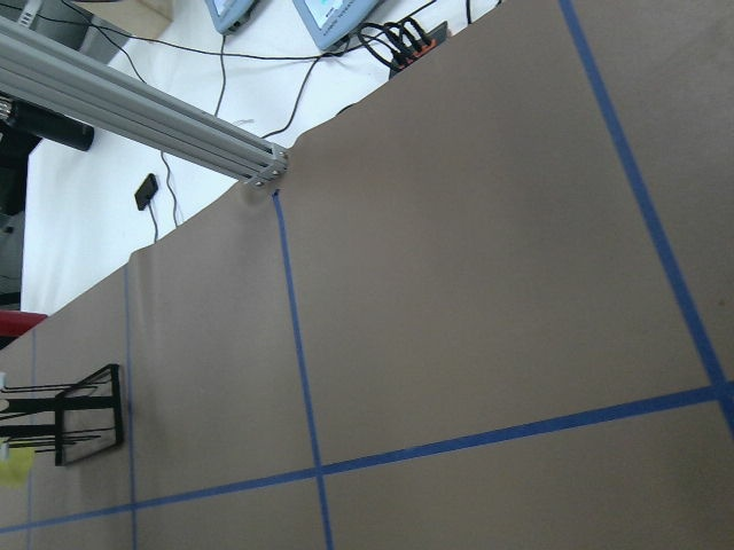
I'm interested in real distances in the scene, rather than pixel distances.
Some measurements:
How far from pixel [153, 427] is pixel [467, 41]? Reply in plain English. Best guess: 67.7 centimeters.
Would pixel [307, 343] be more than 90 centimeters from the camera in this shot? no
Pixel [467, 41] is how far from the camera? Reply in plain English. Estimated at 51.9 centimeters.
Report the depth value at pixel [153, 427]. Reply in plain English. Looks like 79.0 centimeters.
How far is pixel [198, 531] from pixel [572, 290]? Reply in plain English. ~57.1 centimeters
